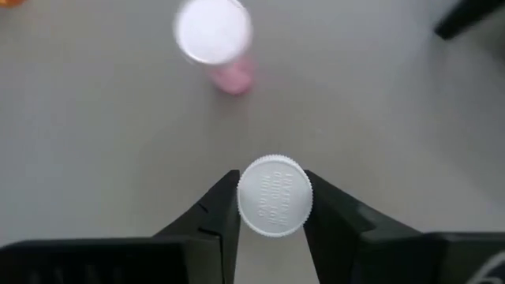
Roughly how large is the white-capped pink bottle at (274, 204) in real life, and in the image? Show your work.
True size ≈ 2.7 cm
Endpoints: (274, 155), (274, 237)
Size in the image = 237 − 155 = 82 px
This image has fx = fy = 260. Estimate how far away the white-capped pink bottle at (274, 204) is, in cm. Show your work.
Depth = focal length × true size / size in the image = 260 × 2.7 / 82 = 8.6 cm
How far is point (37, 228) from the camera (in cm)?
15.4
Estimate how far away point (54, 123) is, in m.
0.155
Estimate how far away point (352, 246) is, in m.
0.066
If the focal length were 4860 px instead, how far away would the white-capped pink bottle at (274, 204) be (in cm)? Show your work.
Depth = focal length × true size / size in the image = 4860 × 2.7 / 82 = 160.0 cm
